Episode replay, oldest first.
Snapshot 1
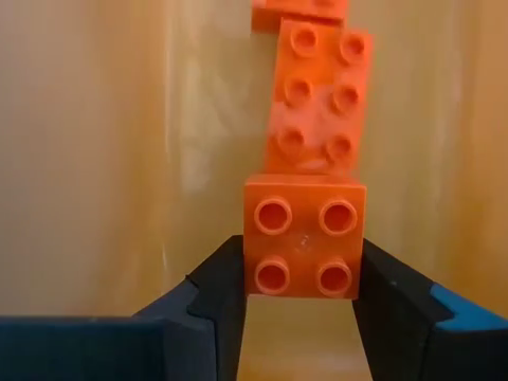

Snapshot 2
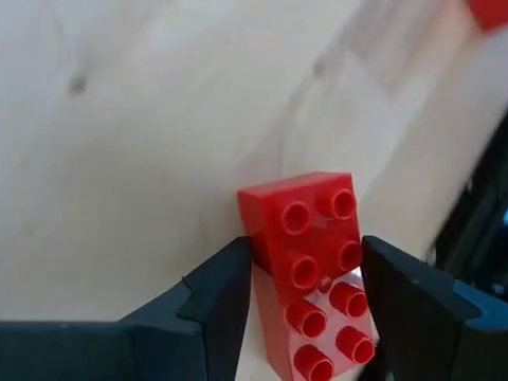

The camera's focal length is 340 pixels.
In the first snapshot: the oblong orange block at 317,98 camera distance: 10.3 centimetres
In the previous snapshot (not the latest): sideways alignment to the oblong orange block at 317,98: Right 0.4 centimetres
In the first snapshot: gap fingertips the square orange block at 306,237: 2.4 centimetres
